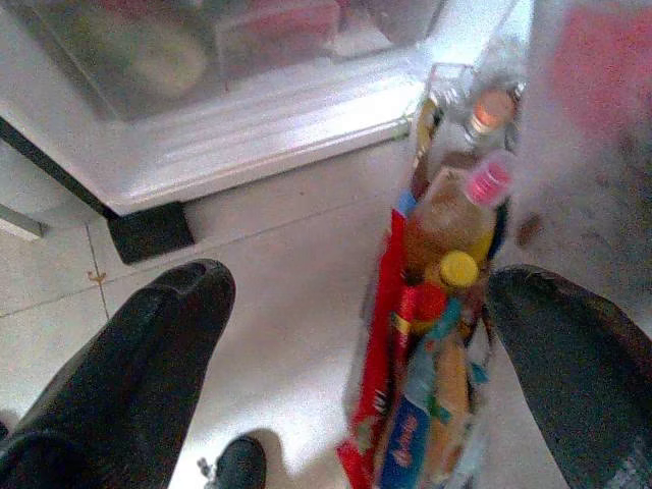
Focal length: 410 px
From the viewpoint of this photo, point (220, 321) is 9.6 centimetres away.
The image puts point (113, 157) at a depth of 56.2 centimetres.
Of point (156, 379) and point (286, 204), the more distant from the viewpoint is point (286, 204).
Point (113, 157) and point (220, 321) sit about 55.5 centimetres from each other.
